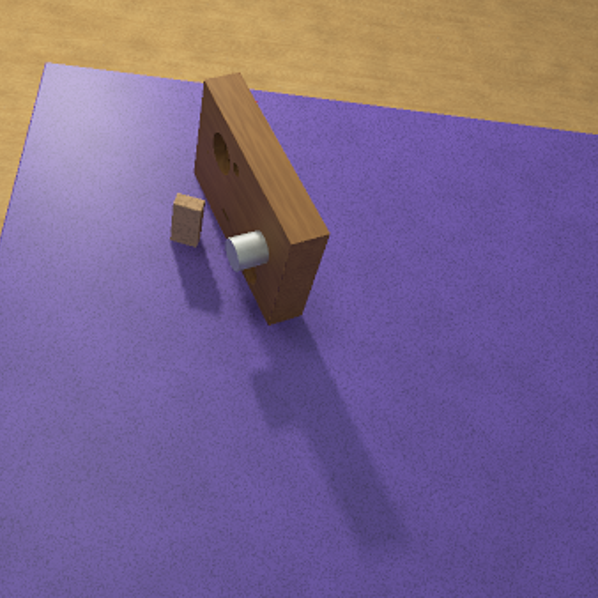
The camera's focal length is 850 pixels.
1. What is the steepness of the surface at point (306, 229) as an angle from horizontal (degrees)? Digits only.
1
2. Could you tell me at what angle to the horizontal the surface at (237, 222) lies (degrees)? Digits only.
90
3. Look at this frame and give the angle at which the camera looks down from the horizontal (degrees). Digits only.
56
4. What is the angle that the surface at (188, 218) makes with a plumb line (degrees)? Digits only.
1
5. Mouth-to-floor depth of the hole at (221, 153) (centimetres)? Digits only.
1.3
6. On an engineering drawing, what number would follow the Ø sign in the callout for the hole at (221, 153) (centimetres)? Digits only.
4.5
